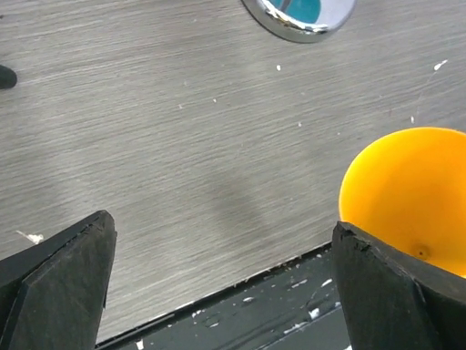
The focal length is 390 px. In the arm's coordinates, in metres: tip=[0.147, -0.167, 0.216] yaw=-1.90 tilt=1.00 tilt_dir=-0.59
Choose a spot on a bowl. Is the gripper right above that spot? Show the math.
Bowl: at (430, 197)
Going straight down, the gripper lands at: (138, 217)
Offset right in the picture: about 0.135 m
Offset up in the picture: about 0.013 m
Picture right, in the arm's axes = (cos(yaw), sin(yaw)) = (cos(-1.90), sin(-1.90)) = (-0.323, -0.946)
Picture up, in the arm's axes = (-sin(yaw), cos(yaw)) = (0.946, -0.323)
Move = offset right * picture right + offset up * picture up = 0.135 * (-0.323, -0.946) + 0.013 * (0.946, -0.323) = (-0.031, -0.132) m
Target = tip + move = (0.147, -0.167) + (-0.031, -0.132) = (0.116, -0.299) m
Length of the move = sqrt((-0.031)^2 + (-0.132)^2) = 0.136 m
Lined up (within 0.02 m)? 0.136 >= 0.02, so no
